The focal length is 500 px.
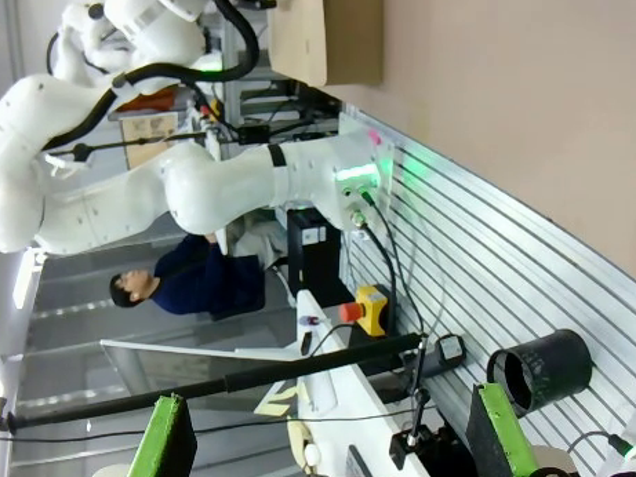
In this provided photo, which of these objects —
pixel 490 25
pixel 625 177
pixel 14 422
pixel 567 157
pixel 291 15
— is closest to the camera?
pixel 625 177

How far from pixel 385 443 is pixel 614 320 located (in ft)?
1.641

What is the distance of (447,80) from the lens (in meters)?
0.473

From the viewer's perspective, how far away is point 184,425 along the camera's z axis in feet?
0.405

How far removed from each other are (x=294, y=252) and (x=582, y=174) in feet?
7.135

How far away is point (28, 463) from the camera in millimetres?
2641

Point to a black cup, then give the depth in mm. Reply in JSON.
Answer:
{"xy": [544, 372], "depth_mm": 497}

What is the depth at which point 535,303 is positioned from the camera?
1.943 feet

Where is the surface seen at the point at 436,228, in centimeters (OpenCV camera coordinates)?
(19.1, -1.8, 79.6)

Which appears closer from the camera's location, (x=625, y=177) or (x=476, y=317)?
(x=625, y=177)

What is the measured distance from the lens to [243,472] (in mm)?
2864

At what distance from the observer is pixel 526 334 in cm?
61.4

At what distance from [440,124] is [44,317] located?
4.483m

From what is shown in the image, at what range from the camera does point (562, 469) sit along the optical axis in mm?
93

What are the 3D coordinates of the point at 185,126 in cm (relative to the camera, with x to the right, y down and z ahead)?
(-80.8, -70.0, 297.9)

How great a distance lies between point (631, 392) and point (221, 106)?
2203mm

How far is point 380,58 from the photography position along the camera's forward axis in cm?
59.4

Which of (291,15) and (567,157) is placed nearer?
(567,157)
